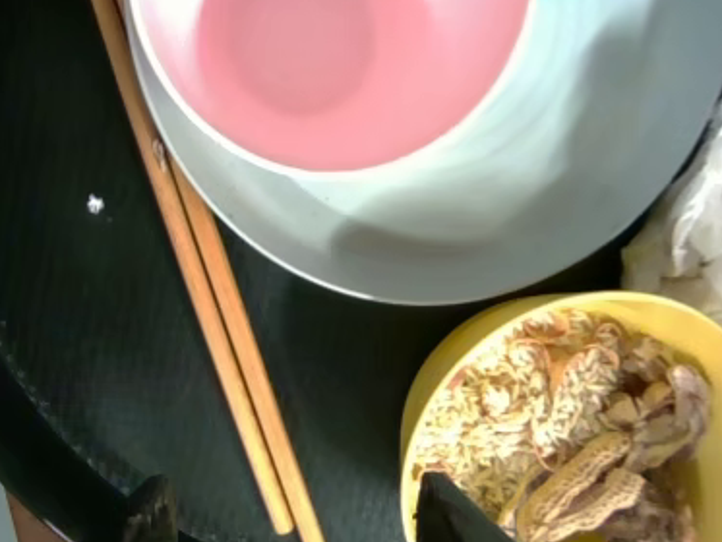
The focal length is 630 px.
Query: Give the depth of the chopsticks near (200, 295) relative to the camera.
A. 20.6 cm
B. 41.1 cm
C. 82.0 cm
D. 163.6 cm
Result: A
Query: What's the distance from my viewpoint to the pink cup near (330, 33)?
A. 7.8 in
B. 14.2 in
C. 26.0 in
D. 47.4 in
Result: A
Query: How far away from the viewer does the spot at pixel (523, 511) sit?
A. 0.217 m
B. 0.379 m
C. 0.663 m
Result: A
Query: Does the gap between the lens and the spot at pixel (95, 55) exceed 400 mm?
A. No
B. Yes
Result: A
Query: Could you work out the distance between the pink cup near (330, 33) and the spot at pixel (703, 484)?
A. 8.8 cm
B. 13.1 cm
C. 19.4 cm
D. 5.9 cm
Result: C
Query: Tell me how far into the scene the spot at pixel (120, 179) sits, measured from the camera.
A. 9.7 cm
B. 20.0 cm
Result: B
